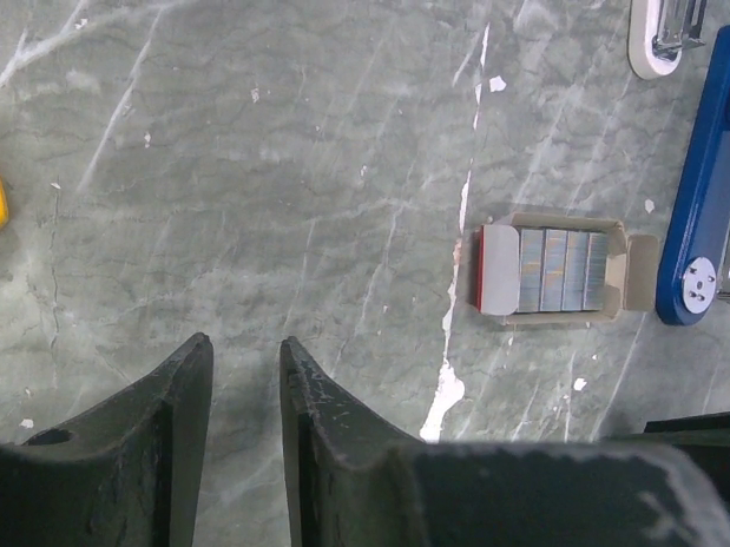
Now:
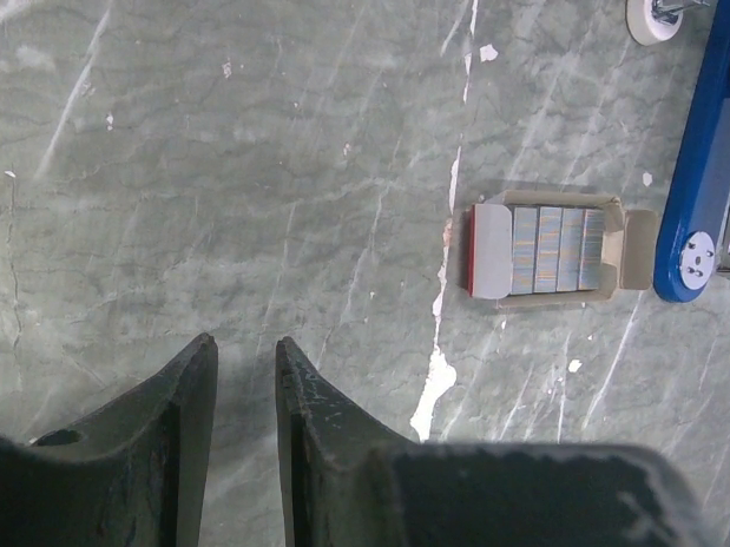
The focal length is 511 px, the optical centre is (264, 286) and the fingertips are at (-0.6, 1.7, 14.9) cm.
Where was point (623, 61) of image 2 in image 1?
[625, 94]
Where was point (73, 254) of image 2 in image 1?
[109, 260]
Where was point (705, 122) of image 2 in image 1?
[705, 152]
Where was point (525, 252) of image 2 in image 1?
[531, 272]
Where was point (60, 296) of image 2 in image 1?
[95, 300]
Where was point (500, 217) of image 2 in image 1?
[508, 238]
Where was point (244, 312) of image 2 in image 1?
[265, 321]
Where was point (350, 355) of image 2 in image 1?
[364, 366]
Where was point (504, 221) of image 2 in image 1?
[511, 241]
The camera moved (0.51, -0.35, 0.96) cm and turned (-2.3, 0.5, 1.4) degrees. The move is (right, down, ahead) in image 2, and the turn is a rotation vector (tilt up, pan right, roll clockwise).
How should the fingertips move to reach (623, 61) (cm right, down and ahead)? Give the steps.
In image 1: (625, 94)
Lens distortion: small
Corrected for the turn = (625, 94) rotated by (2.3, -0.5, -1.4) degrees = (619, 63)
Shift in x = 619 - 623 = -4 px, too small to triangulate
Estimated depth ~ 22.1 cm
Right of the camera ~ 15.7 cm
Down from the camera ~ -9.8 cm
Offset = (right, down, depth) - fingertips = (15.7, -9.8, 22.1) - (-0.6, 1.7, 14.9) = (16.3, -11.5, 7.2) cm
If I closed now, would that point be between the fingertips? no
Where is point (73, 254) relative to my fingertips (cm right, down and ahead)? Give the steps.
In image 1: (109, 260)
Lens distortion: small
Corrected for the turn = (109, 260) rotated by (2.3, -0.5, -1.4) degrees = (103, 243)
Shift in x = 103 - 73 = 30 px
Pixels from centre = 103 - 264 = -161 px
Depth = (focal length * move right - pixels from centre * move ahead) / shift = (511 * 0.51 - (-161) * 0.96) / 30 = (260.61 - (-154.56)) / 30 = 415.17 / 30 = 13.8 cm
Right of the camera = (x - centre x) * depth / focal length = (73 - 264) * 13.8 / 511 = -5.2 cm
Down from the camera = (y - centre y) * depth / focal length = (254 - 286) * 13.8 / 511 = -0.9 cm
Offset = (right, down, depth) - fingertips = (-5.2, -0.9, 13.8) - (-0.6, 1.7, 14.9) = (-4.6, -2.6, -1.1) cm
If I closed now, would that point be between the fingertips? no
